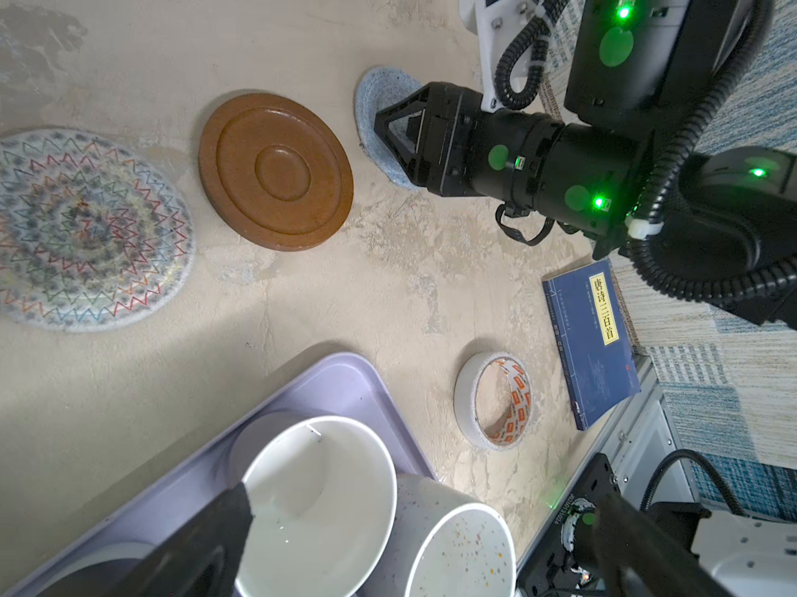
(1) Before I pick it up, is the brown wooden coaster wider than 18 cm?
Solution: no
